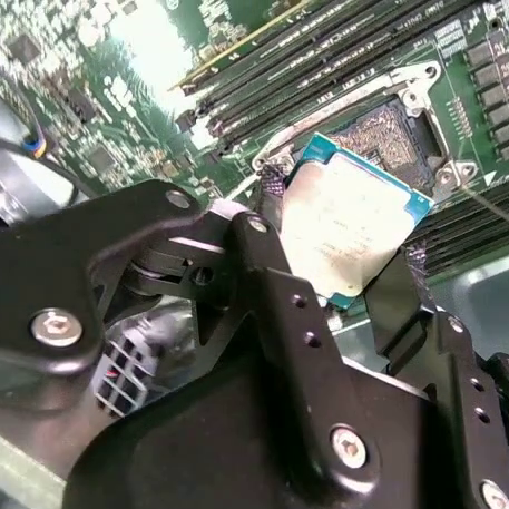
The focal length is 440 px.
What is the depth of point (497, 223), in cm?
24.7
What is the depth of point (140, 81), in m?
0.212
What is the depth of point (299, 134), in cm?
22.1
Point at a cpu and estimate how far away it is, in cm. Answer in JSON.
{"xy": [353, 212], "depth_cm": 14.1}
